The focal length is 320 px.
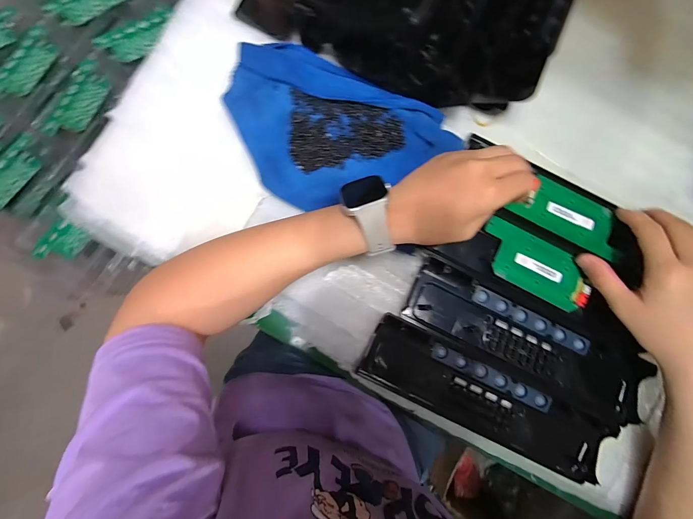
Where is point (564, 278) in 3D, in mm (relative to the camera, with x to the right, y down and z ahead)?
(220, 19, 327)

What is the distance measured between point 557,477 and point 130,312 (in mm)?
428

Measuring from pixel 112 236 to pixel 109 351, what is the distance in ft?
0.464

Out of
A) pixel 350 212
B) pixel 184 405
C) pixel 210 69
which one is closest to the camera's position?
pixel 184 405

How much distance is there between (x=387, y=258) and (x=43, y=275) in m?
0.502

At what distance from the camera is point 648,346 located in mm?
281

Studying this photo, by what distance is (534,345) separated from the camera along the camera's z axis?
0.323 meters

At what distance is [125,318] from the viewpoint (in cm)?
26.3

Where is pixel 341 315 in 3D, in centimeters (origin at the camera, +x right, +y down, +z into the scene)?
(-0.5, 5.7, 32.7)

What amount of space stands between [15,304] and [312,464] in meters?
1.449

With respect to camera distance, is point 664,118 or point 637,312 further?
point 664,118

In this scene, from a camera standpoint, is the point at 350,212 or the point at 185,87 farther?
the point at 185,87

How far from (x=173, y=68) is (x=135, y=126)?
0.070 metres

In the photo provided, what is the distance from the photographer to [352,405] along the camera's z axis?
445mm

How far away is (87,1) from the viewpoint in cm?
52.6

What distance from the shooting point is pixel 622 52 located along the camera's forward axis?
14.58 inches

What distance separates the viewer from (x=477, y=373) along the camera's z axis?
12.62 inches

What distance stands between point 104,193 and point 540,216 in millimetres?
441

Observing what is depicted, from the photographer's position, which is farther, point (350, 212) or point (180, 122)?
point (180, 122)

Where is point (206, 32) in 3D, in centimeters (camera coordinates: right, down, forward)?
(-14.3, -23.2, 33.0)

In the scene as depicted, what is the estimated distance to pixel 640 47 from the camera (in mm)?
373

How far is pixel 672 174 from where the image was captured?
349 millimetres

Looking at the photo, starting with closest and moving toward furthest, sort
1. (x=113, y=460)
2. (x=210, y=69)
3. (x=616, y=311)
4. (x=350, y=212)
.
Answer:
(x=113, y=460) → (x=350, y=212) → (x=616, y=311) → (x=210, y=69)
